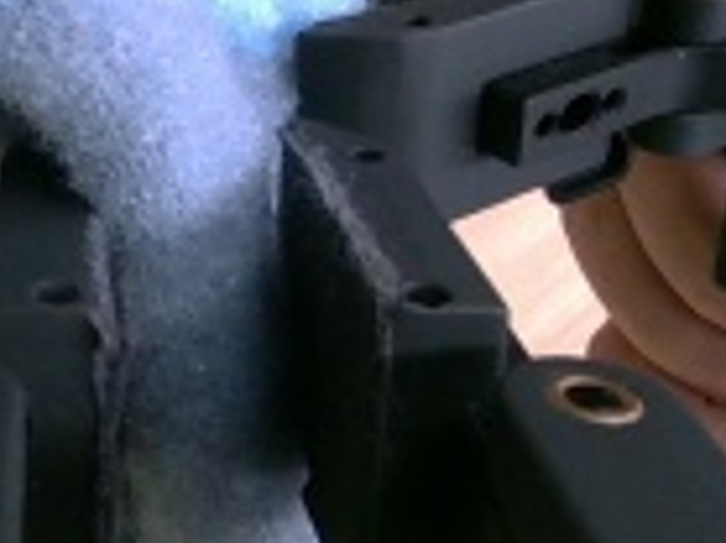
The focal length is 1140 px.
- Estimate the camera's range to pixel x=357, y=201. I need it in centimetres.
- 8.8 cm
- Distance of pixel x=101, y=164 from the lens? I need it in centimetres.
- 9.1 cm
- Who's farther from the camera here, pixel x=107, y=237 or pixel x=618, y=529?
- pixel x=107, y=237
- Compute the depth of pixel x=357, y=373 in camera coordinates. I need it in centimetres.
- 8.1 cm
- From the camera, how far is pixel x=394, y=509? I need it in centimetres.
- 8.2 cm
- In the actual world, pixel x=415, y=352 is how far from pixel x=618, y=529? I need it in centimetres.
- 1.8 cm
